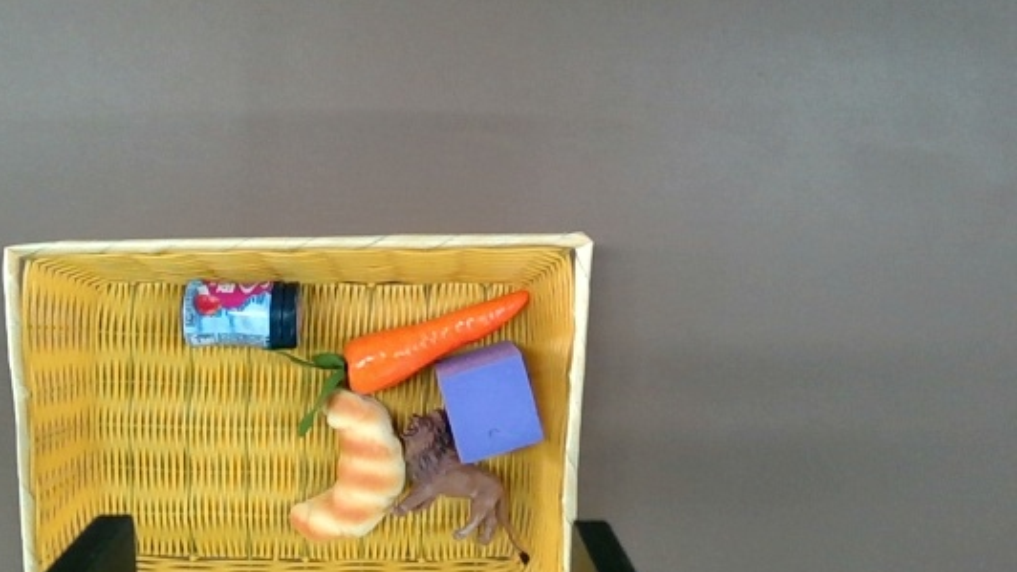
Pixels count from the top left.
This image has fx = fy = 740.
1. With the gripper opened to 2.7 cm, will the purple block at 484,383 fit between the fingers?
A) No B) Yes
A) No
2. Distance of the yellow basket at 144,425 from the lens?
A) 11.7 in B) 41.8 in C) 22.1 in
C) 22.1 in
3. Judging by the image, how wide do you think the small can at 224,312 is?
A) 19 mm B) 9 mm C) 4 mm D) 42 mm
D) 42 mm
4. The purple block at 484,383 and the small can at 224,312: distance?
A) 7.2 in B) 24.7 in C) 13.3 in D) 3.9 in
A) 7.2 in
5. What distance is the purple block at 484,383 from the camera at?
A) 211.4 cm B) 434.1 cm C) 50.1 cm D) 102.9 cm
C) 50.1 cm
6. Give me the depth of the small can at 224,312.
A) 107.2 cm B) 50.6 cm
B) 50.6 cm
